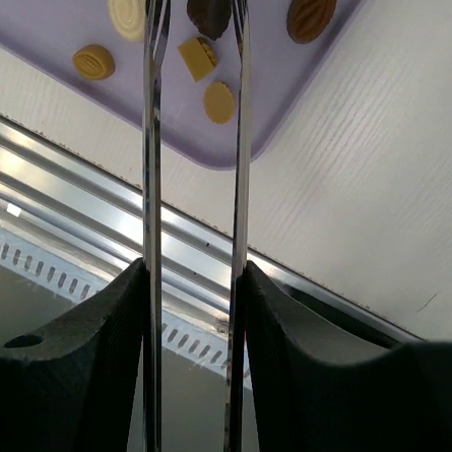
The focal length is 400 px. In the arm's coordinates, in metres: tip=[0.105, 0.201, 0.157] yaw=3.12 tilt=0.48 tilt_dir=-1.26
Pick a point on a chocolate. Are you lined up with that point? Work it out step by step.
Chocolate: pixel (210, 1)
Spot straight below the gripper: (231, 165)
Gap right in the image: about -0.013 m
Gap up in the image: about 0.099 m
Image right, in the arm's axes = (cos(yaw), sin(yaw)) = (cos(3.12), sin(3.12)) = (-1.000, 0.022)
Image up, in the arm's axes = (-sin(yaw), cos(yaw)) = (-0.022, -1.000)
Move = gap right * image right + gap up * image up = -0.013 * (-1.000, 0.022) + 0.099 * (-0.022, -1.000) = (0.011, -0.099) m
New position = tip + move = (0.105, 0.201) + (0.011, -0.099) = (0.116, 0.102) m
Distance to move = sqrt(0.011^2 + (-0.099)^2) = 0.100 m
Lined up (within 0.02 m)? 0.100 >= 0.02, so no
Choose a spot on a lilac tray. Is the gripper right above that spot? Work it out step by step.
Lilac tray: pixel (43, 17)
Spot straight below the gripper: (231, 165)
Gap right in the image: about -0.125 m
Gap up in the image: about 0.092 m
Image right, in the arm's axes = (cos(yaw), sin(yaw)) = (cos(3.12), sin(3.12)) = (-1.000, 0.022)
Image up, in the arm's axes = (-sin(yaw), cos(yaw)) = (-0.022, -1.000)
Move = gap right * image right + gap up * image up = -0.125 * (-1.000, 0.022) + 0.092 * (-0.022, -1.000) = (0.123, -0.095) m
New position = tip + move = (0.105, 0.201) + (0.123, -0.095) = (0.228, 0.106) m
Distance to move = sqrt(0.123^2 + (-0.095)^2) = 0.155 m
Lined up (within 0.02 m)? 0.155 >= 0.02, so no
